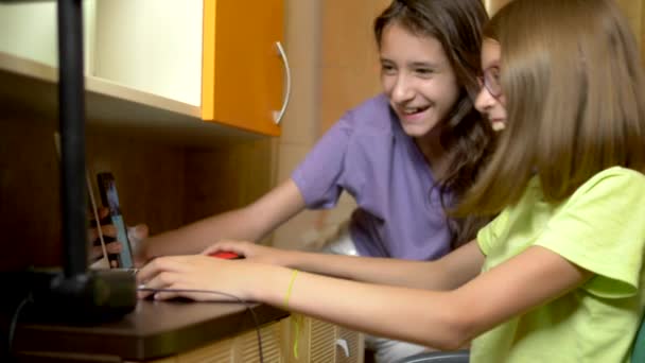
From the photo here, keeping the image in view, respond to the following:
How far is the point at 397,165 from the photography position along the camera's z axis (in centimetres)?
137

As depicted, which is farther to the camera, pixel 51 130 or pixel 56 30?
pixel 51 130

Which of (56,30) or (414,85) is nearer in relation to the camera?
(56,30)

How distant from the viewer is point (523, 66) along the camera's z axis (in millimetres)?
778

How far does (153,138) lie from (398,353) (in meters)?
0.66

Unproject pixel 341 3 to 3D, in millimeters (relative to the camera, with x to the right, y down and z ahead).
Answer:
(51, -485, 1798)

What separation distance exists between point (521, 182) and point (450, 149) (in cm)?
55

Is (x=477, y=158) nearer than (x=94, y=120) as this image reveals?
No

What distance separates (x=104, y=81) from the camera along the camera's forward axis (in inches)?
31.5

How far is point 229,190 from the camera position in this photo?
1645 millimetres

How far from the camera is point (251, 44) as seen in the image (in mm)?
1180

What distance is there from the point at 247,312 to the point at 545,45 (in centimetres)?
46

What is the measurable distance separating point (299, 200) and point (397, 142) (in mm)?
246

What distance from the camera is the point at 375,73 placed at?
1.76 metres

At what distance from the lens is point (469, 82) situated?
4.12 feet

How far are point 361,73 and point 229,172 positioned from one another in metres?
0.45

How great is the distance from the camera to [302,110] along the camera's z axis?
173 centimetres

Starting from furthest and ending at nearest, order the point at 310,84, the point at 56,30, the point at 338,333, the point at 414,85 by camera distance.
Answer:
the point at 310,84 > the point at 414,85 > the point at 338,333 > the point at 56,30

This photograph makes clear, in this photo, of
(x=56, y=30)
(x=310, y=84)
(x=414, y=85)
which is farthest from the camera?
(x=310, y=84)

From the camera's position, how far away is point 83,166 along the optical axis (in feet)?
1.61

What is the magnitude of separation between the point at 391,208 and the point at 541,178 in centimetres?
58

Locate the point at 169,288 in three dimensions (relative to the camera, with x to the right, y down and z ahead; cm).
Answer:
(-16, 11, 70)

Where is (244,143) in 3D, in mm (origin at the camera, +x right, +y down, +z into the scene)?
(-191, -92, 1615)
